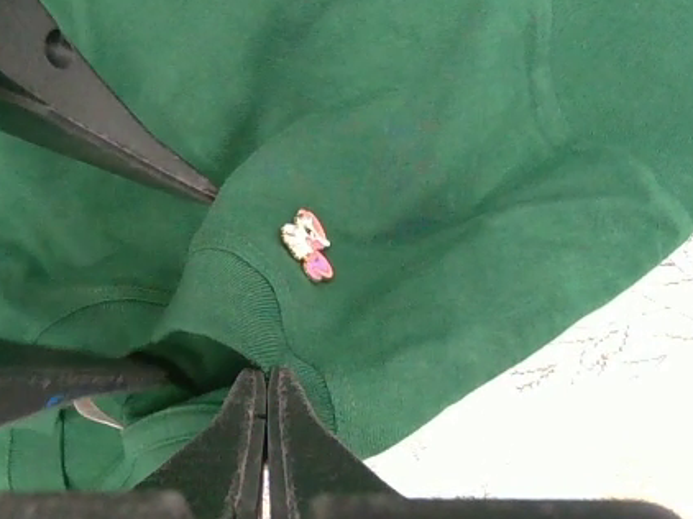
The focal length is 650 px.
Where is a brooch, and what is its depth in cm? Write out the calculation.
Pixel: (304, 238)
Opposite edges: (293, 222), (332, 275)
Apparent span = √((332 − 293)² + (275 − 222)²) = 66 px
Actual span ≈ 2.2 cm
Depth = focal length × actual span ÷ apparent span = 650 × 2.2 ÷ 66 = 21.7 cm
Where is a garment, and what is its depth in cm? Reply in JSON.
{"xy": [509, 94], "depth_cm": 22.4}
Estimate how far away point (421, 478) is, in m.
0.269
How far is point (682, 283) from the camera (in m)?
0.238
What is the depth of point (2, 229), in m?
0.253
